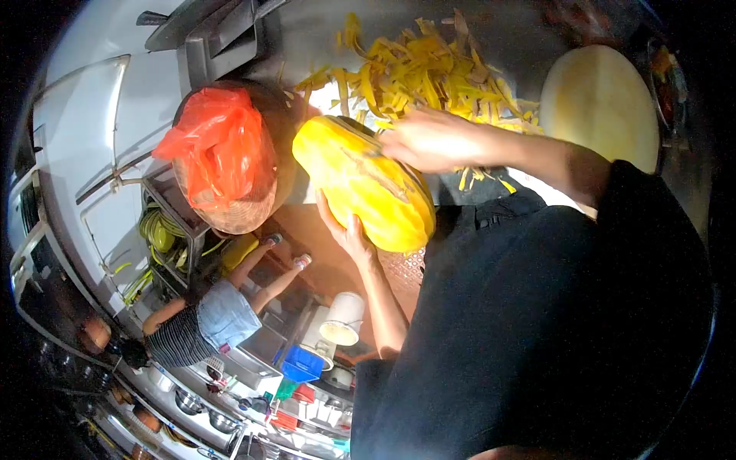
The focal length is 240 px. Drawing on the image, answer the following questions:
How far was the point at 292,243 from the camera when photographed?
188.9 cm

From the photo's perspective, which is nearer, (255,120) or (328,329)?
(255,120)

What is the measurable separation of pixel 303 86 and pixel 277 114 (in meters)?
0.084

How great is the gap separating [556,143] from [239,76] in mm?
625

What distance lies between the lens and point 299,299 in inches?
78.76

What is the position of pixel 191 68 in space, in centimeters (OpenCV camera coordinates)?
(-50.8, -46.2, 41.4)

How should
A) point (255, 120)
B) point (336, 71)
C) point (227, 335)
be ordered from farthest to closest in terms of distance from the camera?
point (227, 335) > point (336, 71) > point (255, 120)

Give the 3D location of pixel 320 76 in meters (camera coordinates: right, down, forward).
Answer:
(-0.099, -0.321, 0.415)

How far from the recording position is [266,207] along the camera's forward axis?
0.516m

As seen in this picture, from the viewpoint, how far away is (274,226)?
1.902m

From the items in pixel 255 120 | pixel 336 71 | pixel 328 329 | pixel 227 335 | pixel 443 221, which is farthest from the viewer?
pixel 328 329

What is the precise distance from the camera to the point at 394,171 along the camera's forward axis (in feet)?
1.233

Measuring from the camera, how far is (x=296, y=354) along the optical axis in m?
1.656

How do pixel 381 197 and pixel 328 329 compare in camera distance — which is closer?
pixel 381 197

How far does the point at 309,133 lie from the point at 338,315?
164.0 cm

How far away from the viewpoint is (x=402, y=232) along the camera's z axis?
397 millimetres

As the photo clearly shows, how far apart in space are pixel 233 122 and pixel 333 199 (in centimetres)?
22.4

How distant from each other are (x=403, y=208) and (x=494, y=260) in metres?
0.231

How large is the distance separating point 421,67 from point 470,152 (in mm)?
267

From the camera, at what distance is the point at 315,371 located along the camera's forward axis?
162.6 cm

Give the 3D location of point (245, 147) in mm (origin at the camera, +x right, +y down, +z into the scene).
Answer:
(-213, -142, 354)

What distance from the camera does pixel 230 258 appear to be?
5.695 feet
